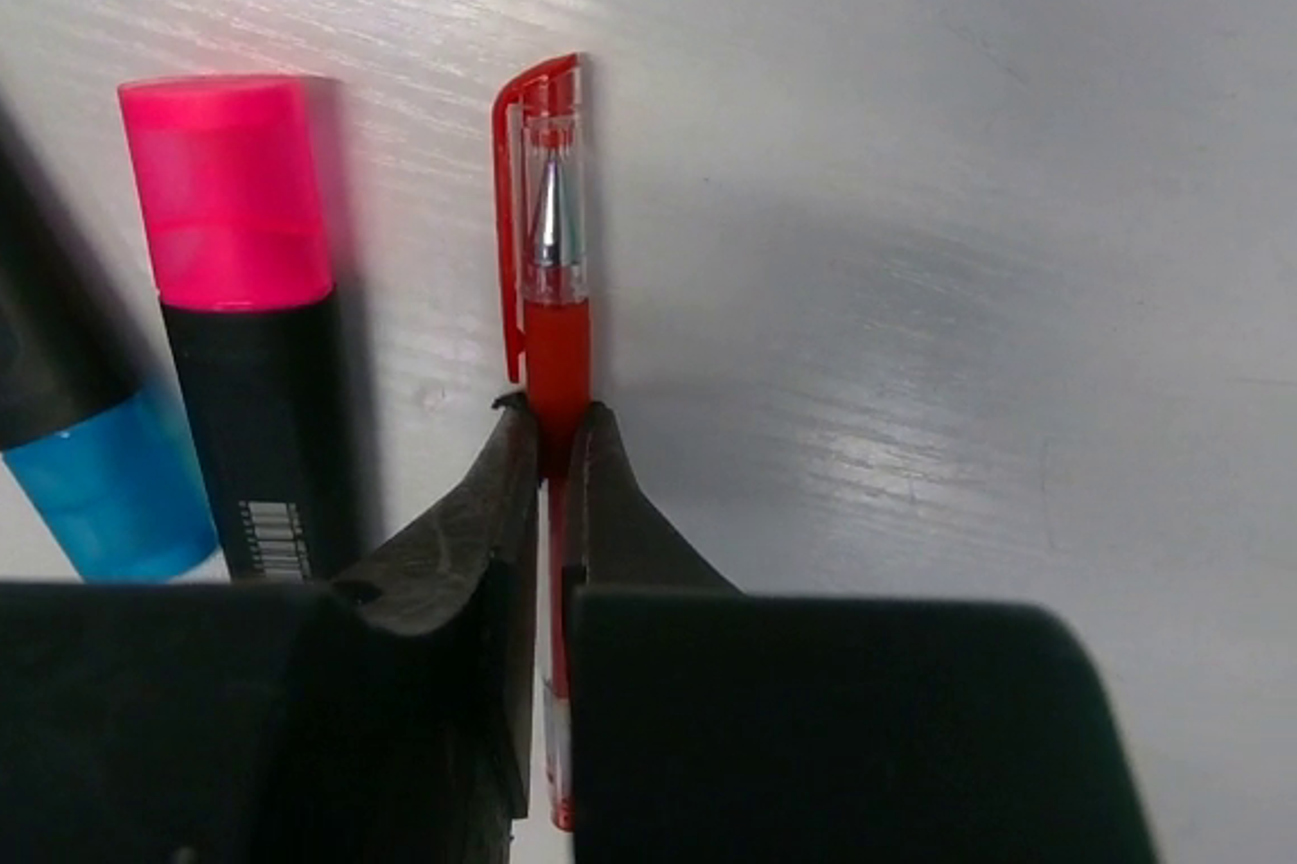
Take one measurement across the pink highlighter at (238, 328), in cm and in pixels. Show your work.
True size ≈ 2.6 cm
Opposite edges: (170, 340), (337, 313)
Size in the image = sqrt((337 - 170)^2 + (340 - 313)^2) = 169 px
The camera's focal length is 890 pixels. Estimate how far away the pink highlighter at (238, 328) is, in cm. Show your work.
Depth = focal length * true size / size in the image = 890 * 2.6 / 169 = 13.7 cm
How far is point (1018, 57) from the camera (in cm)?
12.4
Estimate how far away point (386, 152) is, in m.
0.136
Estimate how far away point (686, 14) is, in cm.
12.6
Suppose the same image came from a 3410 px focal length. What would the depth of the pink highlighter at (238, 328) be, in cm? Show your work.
Depth = focal length * true size / size in the image = 3410 * 2.6 / 169 = 52.5 cm
